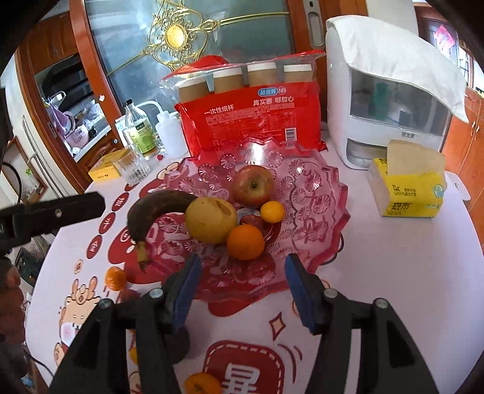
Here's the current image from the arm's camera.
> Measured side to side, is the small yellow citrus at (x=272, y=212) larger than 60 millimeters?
No
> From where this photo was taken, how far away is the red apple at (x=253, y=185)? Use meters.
0.257 meters
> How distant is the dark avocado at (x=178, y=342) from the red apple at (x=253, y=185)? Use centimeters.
21.8 centimeters
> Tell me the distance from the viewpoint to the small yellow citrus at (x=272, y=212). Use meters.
0.250 meters
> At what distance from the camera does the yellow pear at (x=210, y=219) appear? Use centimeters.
21.2 centimeters
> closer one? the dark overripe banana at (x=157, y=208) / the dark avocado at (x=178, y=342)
The dark avocado
